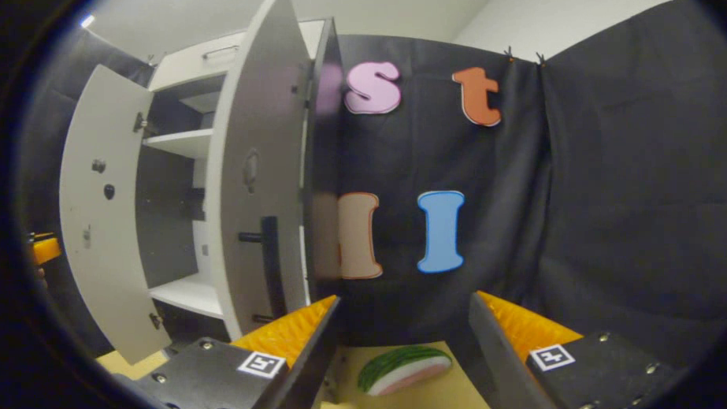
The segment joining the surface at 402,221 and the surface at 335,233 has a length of 23.9cm.
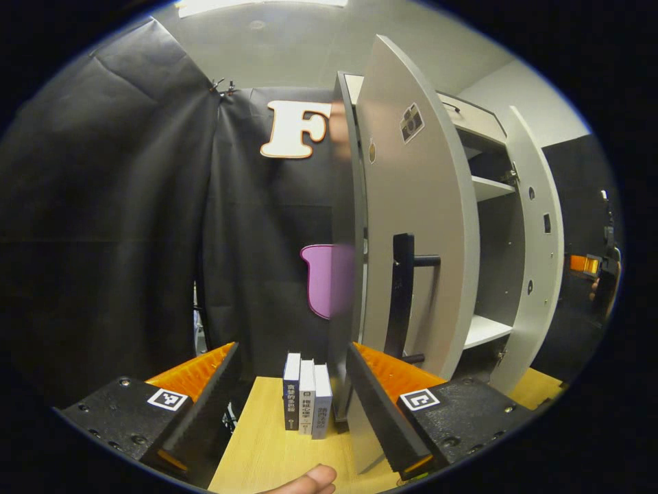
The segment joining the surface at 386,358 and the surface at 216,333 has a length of 68.0cm.
